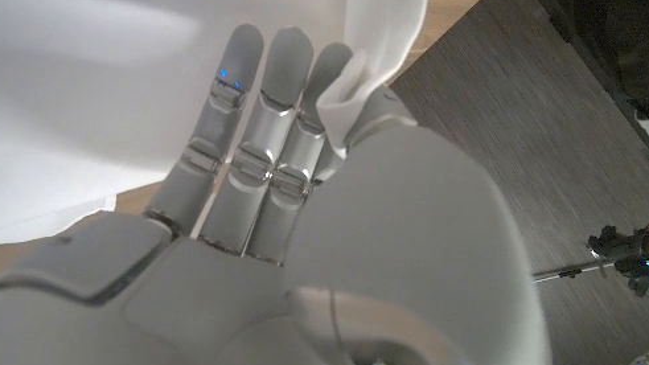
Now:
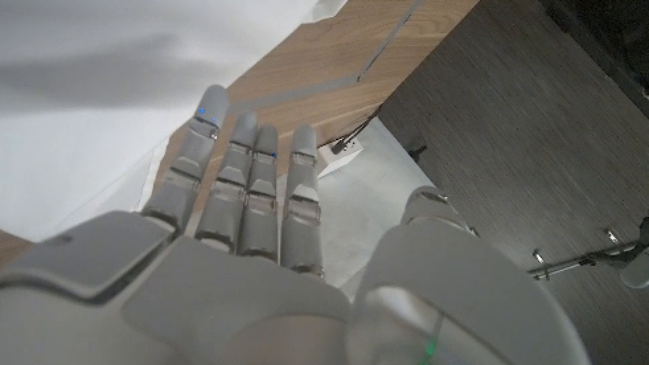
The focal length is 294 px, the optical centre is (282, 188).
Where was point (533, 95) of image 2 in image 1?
[529, 104]
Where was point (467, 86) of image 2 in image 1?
[464, 89]
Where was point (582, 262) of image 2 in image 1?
[562, 274]
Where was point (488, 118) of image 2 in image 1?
[483, 123]
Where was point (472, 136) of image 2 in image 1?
[466, 141]
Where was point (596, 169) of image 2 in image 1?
[585, 184]
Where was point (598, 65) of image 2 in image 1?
[596, 78]
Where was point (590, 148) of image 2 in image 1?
[580, 162]
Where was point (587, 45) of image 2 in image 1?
[587, 57]
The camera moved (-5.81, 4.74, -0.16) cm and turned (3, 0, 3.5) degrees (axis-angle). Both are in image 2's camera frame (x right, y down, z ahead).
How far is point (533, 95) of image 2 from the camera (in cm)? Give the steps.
Same point in image 1: (529, 104)
Lens distortion: small, but non-square pixels can throw off triangulation
Depth by eye ~ 138.0 cm
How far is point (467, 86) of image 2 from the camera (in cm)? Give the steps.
Same point in image 1: (464, 89)
Lens distortion: small, but non-square pixels can throw off triangulation
Depth by eye ~ 153.5 cm
